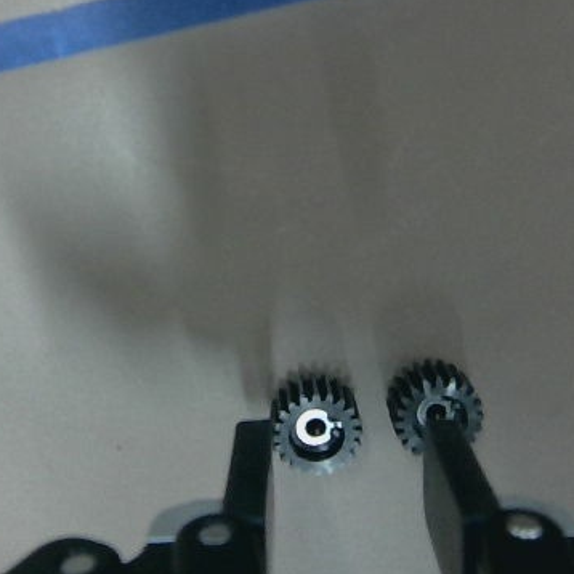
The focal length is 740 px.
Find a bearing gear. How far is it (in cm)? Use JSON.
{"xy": [430, 388], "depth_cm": 17.5}
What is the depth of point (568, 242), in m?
0.18
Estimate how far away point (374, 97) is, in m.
0.17
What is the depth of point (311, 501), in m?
0.19
